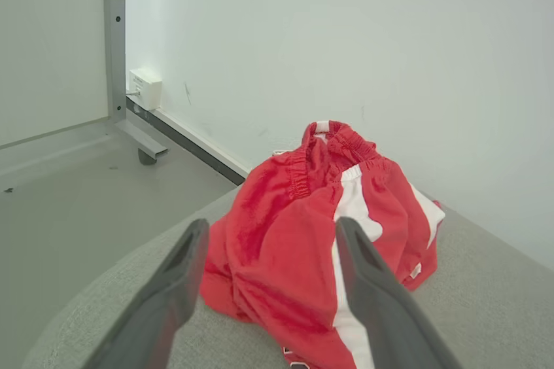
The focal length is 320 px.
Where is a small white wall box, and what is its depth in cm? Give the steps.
Pixel: (144, 82)
Edges: (144, 108), (145, 68)
Size in the image = sqrt((145 - 144)^2 + (108 - 68)^2) = 40 px
True size: about 11.2 cm
Depth = focal length * true size / size in the image = 320 * 11.2 / 40 = 89.6 cm
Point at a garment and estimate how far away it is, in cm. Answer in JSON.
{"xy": [272, 282], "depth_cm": 22.9}
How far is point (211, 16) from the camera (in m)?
0.73
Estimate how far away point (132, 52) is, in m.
0.90
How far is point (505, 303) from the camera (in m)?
0.34
